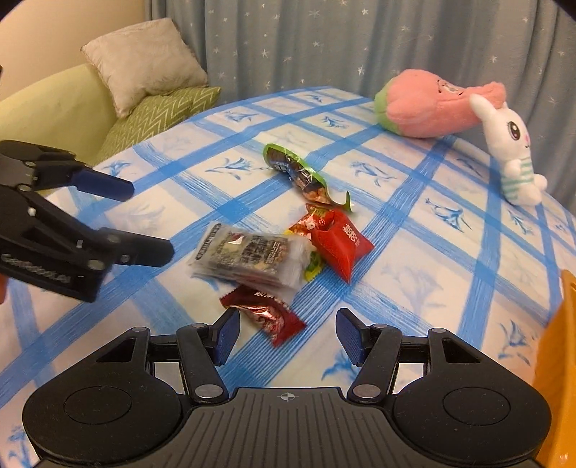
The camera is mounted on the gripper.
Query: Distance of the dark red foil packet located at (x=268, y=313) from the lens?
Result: around 16.3 centimetres
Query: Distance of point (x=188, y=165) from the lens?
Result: around 29.7 centimetres
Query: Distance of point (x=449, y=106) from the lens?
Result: around 32.9 centimetres
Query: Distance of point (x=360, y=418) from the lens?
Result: around 4.8 centimetres
